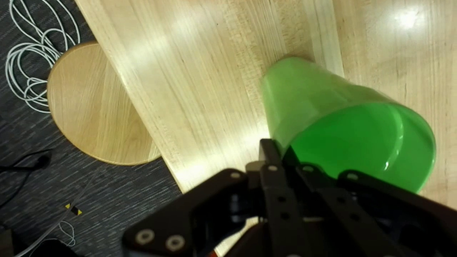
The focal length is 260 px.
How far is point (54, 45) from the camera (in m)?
1.23
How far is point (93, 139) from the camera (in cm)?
69.1
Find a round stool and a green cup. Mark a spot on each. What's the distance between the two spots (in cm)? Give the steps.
Round stool: at (100, 107), depth ≈ 64.9 cm
Green cup: at (303, 89), depth ≈ 17.5 cm
Gap in the image plane ≈ 36.9 cm
Depth gap = 64.9 − 17.5 = 47.4 cm
Total distance = √(gap in the image plane² + depth gap²) = √(36.9² + 47.4²) = 60.1 cm
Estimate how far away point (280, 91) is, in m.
0.20
